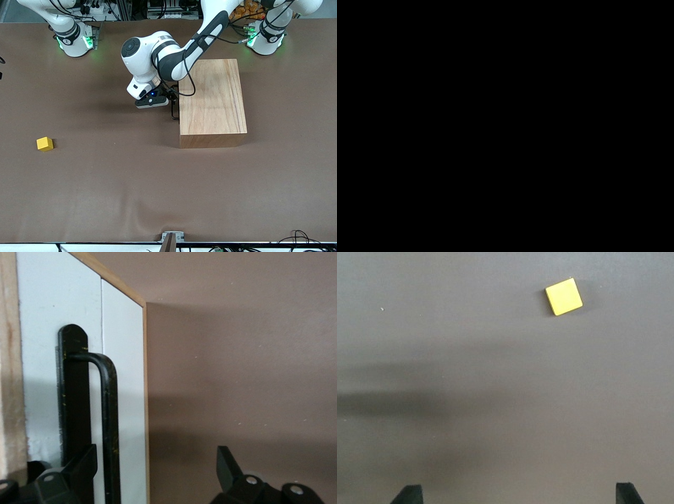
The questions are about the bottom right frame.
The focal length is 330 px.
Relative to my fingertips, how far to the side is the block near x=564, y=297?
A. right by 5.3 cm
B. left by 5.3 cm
A. right by 5.3 cm

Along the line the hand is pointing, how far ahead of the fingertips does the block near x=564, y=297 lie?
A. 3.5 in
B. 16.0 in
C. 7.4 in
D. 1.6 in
B. 16.0 in

